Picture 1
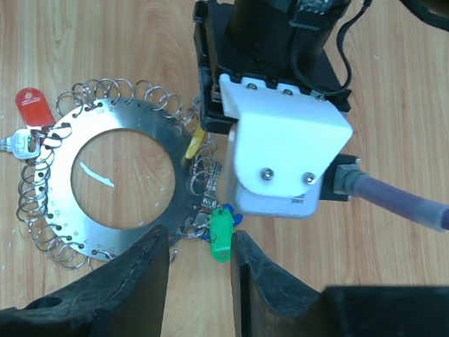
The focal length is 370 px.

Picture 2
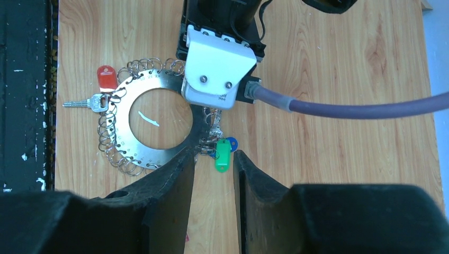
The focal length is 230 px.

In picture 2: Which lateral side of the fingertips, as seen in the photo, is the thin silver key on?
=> left
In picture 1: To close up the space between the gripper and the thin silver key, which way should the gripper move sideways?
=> left
